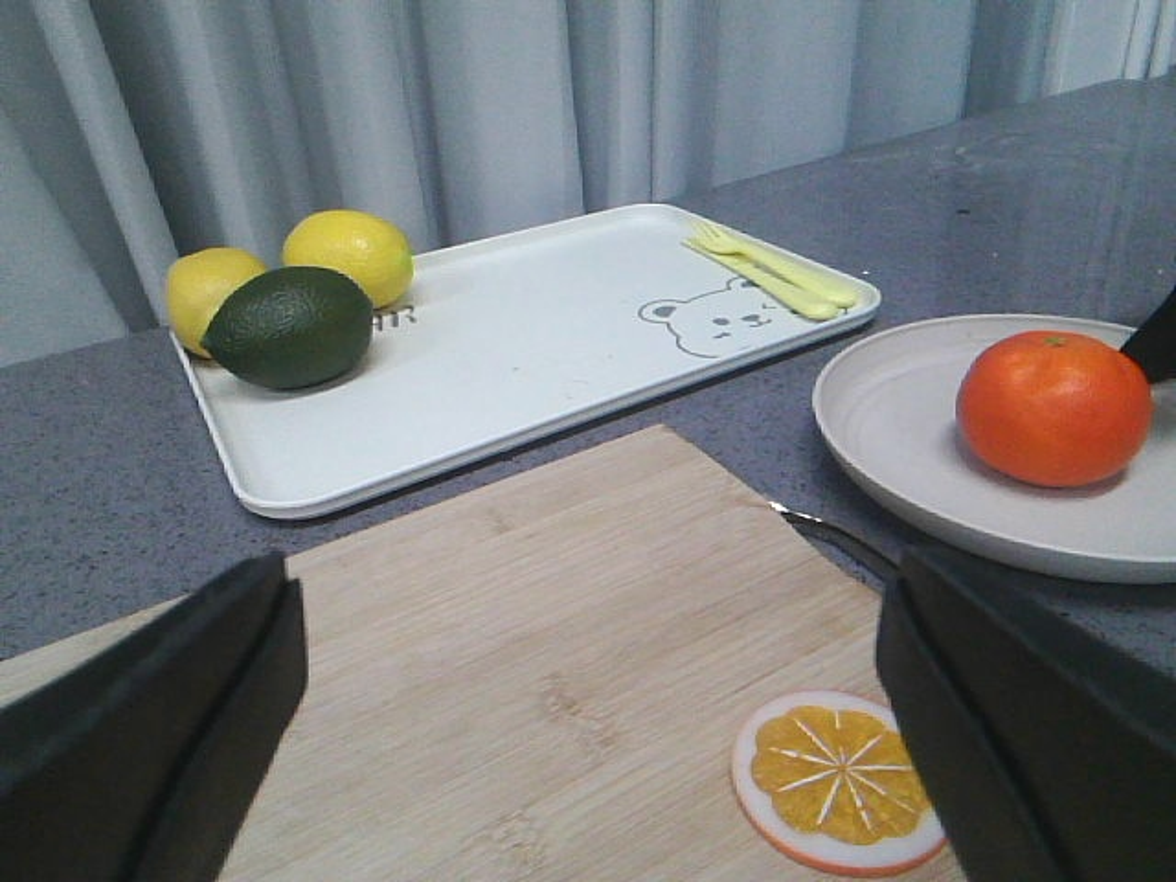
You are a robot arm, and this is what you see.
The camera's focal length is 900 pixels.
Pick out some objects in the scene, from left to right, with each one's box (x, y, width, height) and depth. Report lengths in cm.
- yellow lemon: [165, 246, 101, 112], 50.0 cm
- white tray: [176, 204, 704, 316], 53.9 cm
- green avocado: [202, 266, 171, 124], 45.3 cm
- wooden cutting board: [222, 428, 660, 454], 29.1 cm
- yellow lemon: [283, 209, 130, 100], 54.3 cm
- yellow plastic fork: [693, 220, 165, 89], 65.5 cm
- orange slice: [733, 691, 211, 185], 24.7 cm
- black utensil: [768, 500, 131, 82], 35.7 cm
- white plate: [812, 314, 364, 268], 44.5 cm

